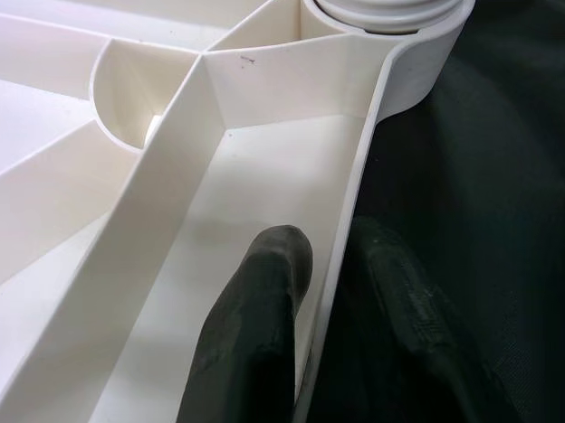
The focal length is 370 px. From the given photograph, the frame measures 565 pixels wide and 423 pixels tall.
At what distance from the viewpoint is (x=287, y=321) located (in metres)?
0.060

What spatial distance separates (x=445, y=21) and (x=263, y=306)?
11.8 centimetres

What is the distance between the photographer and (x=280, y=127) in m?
0.159

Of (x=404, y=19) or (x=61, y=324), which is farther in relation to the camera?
(x=404, y=19)

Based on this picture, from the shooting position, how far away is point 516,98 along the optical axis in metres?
0.159

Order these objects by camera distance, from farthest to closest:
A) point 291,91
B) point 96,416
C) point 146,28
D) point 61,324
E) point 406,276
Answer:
point 146,28
point 291,91
point 96,416
point 61,324
point 406,276

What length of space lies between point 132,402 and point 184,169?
8.0cm

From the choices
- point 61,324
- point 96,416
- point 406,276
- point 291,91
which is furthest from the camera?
point 291,91

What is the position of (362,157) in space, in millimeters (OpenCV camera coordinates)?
(22, -15, 99)

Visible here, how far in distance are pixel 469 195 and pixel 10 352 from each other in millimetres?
177

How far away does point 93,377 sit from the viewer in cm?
10.9

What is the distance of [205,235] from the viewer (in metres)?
0.139

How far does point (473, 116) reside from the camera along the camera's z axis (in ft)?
0.515

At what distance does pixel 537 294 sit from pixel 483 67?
0.355ft

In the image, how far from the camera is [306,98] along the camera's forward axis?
0.483 feet

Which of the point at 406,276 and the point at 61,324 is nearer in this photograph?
the point at 406,276

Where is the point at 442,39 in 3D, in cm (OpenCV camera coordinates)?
(5.5, -6.0, 12.4)

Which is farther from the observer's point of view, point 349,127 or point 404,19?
point 349,127

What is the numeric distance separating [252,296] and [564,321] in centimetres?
10.9

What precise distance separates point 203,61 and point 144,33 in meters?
0.087

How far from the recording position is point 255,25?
13.5 cm

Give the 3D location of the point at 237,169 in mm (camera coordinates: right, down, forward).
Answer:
(-19, -17, 152)

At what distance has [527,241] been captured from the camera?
12.8 cm
